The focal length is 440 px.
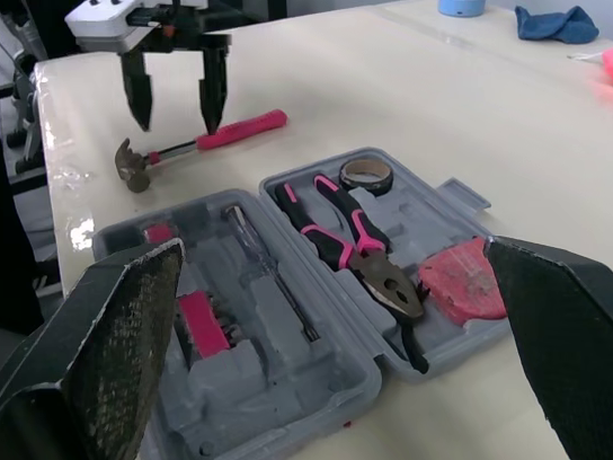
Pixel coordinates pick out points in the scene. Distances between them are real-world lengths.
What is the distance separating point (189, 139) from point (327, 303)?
0.881 ft

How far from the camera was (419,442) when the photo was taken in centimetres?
21.6

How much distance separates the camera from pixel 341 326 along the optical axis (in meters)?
0.249

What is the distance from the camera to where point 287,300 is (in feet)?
0.889

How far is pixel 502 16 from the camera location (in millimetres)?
741

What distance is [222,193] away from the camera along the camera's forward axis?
0.339 metres

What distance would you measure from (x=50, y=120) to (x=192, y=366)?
40.7 centimetres

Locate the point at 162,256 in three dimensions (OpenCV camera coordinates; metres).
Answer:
(-0.030, 0.005, 0.091)

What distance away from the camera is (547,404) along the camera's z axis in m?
0.080

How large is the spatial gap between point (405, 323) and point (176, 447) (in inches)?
5.39

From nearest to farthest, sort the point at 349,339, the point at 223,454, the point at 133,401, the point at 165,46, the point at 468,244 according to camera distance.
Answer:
1. the point at 133,401
2. the point at 223,454
3. the point at 349,339
4. the point at 468,244
5. the point at 165,46

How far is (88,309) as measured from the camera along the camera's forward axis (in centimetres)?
6.3

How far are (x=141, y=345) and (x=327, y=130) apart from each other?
0.399 m

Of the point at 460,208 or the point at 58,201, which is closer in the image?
the point at 460,208

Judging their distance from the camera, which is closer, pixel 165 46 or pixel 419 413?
pixel 419 413

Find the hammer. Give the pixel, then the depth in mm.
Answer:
[196, 141], 425 mm

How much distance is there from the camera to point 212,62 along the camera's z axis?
0.358 m

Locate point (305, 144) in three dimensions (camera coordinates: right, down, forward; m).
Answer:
(-0.001, -0.083, 0.428)
